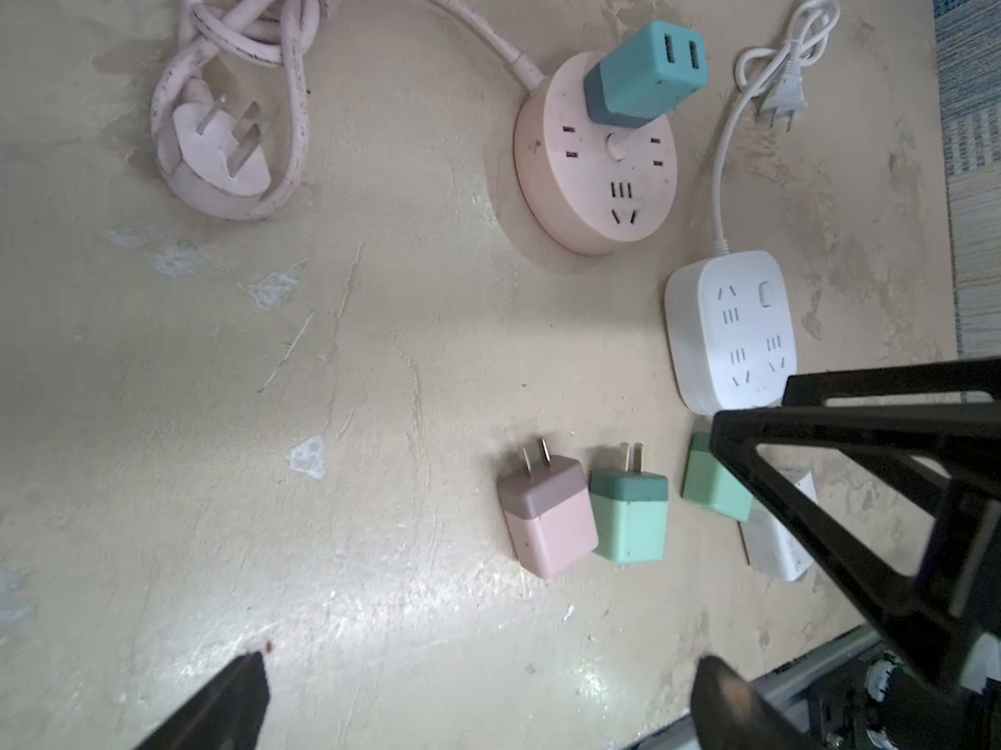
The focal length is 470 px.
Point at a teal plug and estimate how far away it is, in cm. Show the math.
Location: (641, 74)
Edges: (622, 43), (670, 110)
Apparent size = √((670 - 622)² + (110 - 43)²) = 82 px
Actual size ≈ 4.0 cm
Distance from the camera = focal length · actual size / apparent size = 470 · 4.0 / 82 = 22.9 cm
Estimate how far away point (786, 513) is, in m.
0.144
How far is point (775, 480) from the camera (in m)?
0.148
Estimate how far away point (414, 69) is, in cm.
23.9
